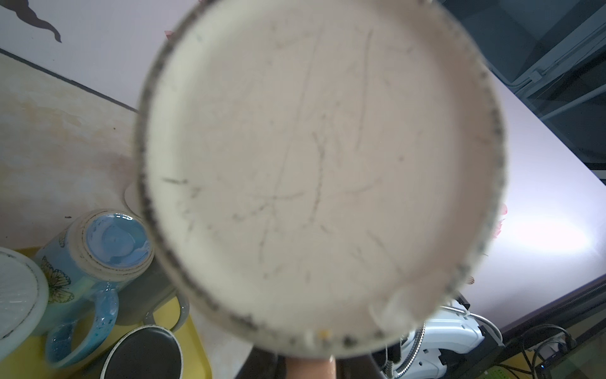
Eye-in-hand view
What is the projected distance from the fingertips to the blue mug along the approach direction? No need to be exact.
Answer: 0.10 m
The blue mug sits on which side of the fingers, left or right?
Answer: left
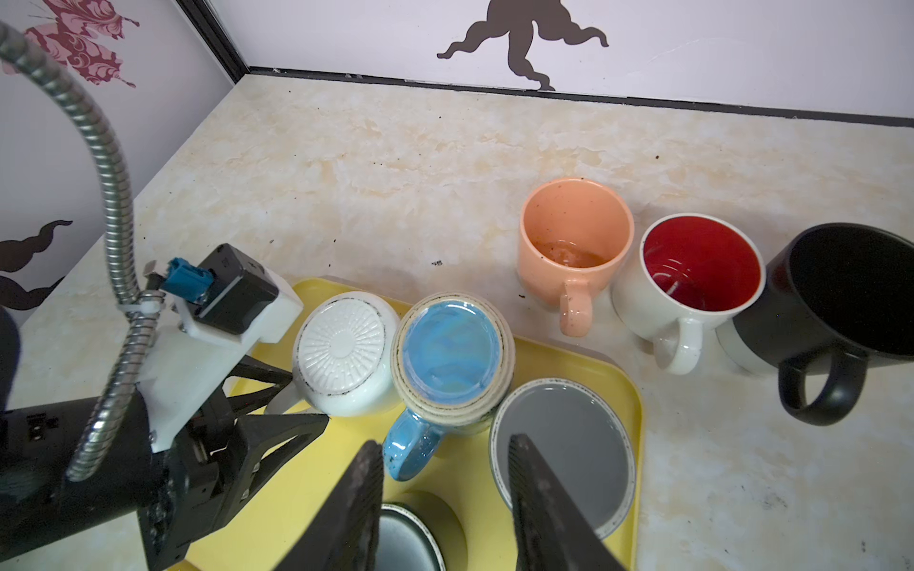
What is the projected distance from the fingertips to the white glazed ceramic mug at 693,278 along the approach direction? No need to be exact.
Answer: 0.21 m
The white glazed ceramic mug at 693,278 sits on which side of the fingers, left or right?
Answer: right
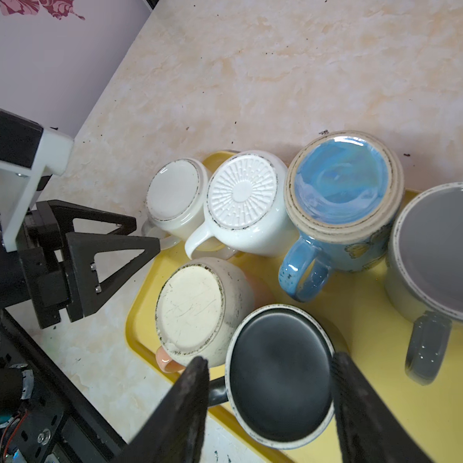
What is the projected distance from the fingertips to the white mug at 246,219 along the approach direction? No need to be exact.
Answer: 0.14 m
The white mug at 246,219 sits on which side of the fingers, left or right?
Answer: left
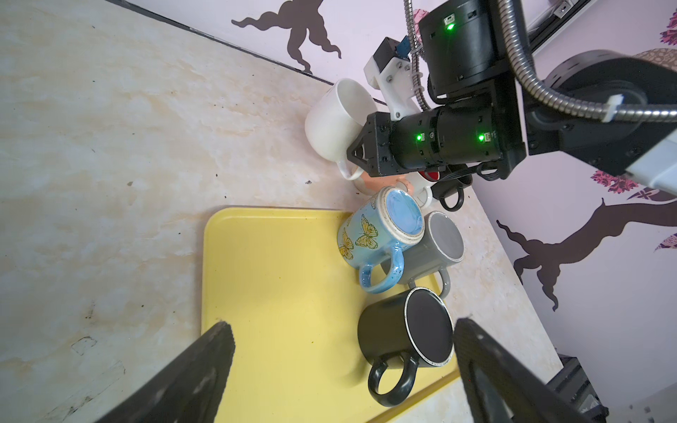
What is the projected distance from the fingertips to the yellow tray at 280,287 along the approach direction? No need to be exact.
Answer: 0.17 m
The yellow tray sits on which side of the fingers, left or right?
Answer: left
